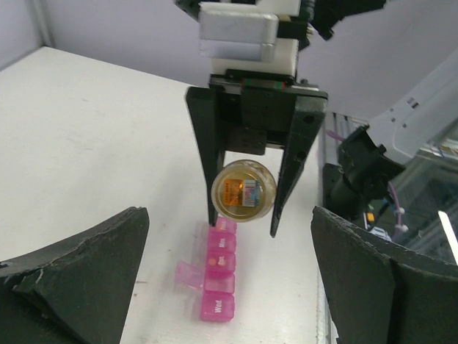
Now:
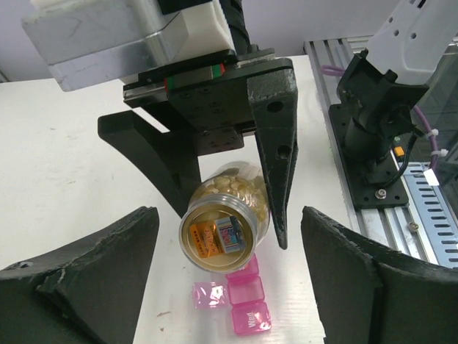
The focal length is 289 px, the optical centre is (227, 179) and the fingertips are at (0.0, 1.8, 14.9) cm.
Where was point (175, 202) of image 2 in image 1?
[208, 170]
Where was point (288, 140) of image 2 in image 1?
[307, 147]
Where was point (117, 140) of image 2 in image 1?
[195, 106]
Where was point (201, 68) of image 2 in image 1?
[269, 80]
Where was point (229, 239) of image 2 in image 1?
[249, 196]
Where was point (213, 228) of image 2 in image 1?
[241, 185]
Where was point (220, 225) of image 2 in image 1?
[247, 184]
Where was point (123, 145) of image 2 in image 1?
[197, 111]
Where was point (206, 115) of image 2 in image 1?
[256, 114]
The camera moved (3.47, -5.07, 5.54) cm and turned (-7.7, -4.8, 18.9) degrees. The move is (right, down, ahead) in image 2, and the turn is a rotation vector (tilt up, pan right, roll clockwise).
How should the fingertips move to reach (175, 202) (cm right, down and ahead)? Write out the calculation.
In image 1: (208, 170)
Lens distortion: small
Without the rotation = (208, 170) rotated by (7.7, 4.8, -18.9) degrees = (223, 134)
Disparity in y = 134 − 202 = -68 px
Pixels from centre = 134 − 179 = -45 px
Depth = (focal length × move down − pixels from centre × move ahead) / disparity = (289 × (-5.07) − (-45) × 5.54) / (-68) = (-1465.23 − (-249.3)) / (-68) = -1215.93 / (-68) = 17.9 cm
Right of the camera = (x − centre x) × depth / focal length = (175 − 227) × 17.9 / 289 = -3.2 cm
Down from the camera = (y − centre y) × depth / focal length = (202 − 179) × 17.9 / 289 = 1.4 cm
From the fingertips = (right, down, depth) − fingertips = (-3.2, 1.4, 17.9) − (0.0, 1.8, 14.9) = (-3.2, -0.4, 3.0) cm
Would the fingertips close on that exact spot? no
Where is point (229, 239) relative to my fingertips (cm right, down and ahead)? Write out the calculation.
In image 1: (249, 196)
Lens distortion: small
Without the rotation = (249, 196) rotated by (7.7, 4.8, -18.9) degrees = (271, 146)
Disparity in y = 146 − 239 = -93 px
Pixels from centre = 146 − 179 = -33 px
Depth = (focal length × move down − pixels from centre × move ahead) / disparity = (289 × (-5.07) − (-33) × 5.54) / (-93) = (-1465.23 − (-182.82)) / (-93) = -1282.41 / (-93) = 13.8 cm
Right of the camera = (x − centre x) × depth / focal length = (229 − 227) × 13.8 / 289 = 0.1 cm
Down from the camera = (y − centre y) × depth / focal length = (239 − 179) × 13.8 / 289 = 2.9 cm
From the fingertips = (right, down, depth) − fingertips = (0.1, 2.9, 13.8) − (0.0, 1.8, 14.9) = (0.1, 1.1, -1.1) cm
Would the fingertips close on that exact spot? yes
